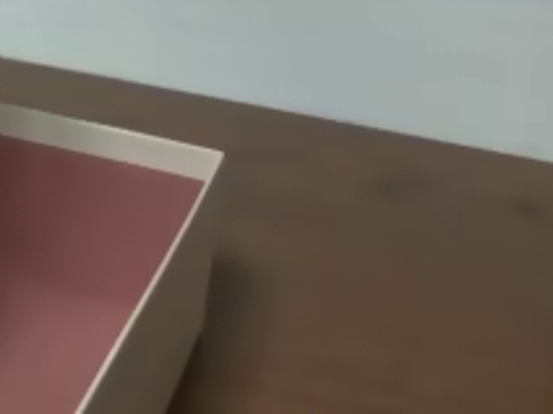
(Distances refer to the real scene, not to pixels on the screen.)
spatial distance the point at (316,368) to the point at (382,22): 28.1 cm
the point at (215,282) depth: 42.3 cm
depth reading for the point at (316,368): 37.8 cm
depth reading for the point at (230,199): 49.8 cm
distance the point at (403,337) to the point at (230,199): 14.4 cm
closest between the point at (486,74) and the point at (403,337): the point at (403,337)
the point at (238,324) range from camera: 39.8 cm
